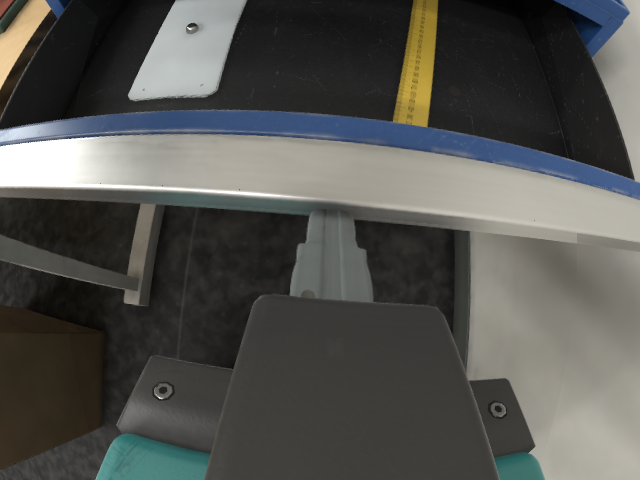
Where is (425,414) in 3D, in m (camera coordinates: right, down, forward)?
(0.012, 0.020, 0.032)

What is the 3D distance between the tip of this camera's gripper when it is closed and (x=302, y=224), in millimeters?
836

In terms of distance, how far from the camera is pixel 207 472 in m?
0.025

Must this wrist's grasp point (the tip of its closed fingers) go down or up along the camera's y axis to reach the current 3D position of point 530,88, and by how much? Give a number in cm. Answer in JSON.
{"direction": "up", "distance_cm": 18.0}

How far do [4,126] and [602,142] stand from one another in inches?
23.70

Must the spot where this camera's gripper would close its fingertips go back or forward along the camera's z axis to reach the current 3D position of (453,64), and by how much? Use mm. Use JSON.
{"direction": "forward", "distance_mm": 149}

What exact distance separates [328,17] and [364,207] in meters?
0.304

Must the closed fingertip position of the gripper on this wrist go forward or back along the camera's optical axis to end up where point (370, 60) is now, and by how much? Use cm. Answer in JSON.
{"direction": "forward", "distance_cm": 14.4}

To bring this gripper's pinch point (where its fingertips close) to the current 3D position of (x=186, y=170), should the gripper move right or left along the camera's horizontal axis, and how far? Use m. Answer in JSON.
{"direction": "left", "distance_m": 0.074}

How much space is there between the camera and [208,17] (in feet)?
1.062

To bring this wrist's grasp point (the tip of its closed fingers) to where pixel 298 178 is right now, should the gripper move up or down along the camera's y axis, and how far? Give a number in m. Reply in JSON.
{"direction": "up", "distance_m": 0.022}

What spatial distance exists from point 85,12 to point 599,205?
0.561 metres

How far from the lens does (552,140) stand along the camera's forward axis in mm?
300

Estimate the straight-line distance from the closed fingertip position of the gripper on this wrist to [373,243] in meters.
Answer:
0.841

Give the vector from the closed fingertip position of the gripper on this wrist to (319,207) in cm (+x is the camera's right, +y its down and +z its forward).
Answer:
(-0.6, -0.8, -0.6)

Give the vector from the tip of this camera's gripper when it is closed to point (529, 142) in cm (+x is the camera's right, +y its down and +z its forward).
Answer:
(22.4, -9.9, 12.9)

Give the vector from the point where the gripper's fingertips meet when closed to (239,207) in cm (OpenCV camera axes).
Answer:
(-4.9, -1.0, 0.3)

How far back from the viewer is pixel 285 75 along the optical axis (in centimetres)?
30.4

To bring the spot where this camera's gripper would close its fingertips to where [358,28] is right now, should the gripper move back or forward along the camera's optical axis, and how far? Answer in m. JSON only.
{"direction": "forward", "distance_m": 0.157}

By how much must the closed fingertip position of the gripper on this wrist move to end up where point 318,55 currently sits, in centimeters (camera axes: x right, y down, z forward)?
(-0.7, -18.9, 14.4)
